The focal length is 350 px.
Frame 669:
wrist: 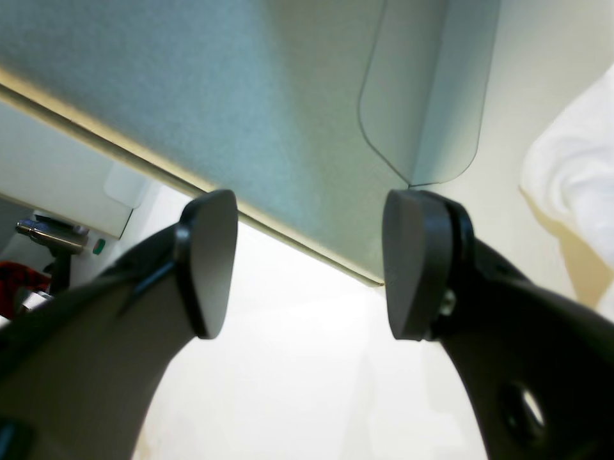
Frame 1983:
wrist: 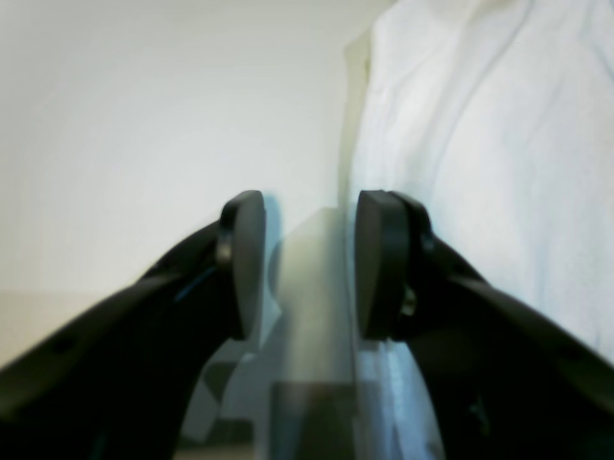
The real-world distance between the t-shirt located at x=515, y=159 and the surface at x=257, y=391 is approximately 0.14 meters.
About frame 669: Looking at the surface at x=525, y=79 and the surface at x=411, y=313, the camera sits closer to the surface at x=411, y=313.
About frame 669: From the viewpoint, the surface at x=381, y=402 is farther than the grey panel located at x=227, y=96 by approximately 0.07 meters.
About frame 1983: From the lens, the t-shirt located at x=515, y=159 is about 0.13 meters away.
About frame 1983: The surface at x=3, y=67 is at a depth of 0.15 meters.
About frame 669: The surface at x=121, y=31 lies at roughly 0.17 meters from the camera.
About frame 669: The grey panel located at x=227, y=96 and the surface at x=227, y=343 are 0.38 meters apart.
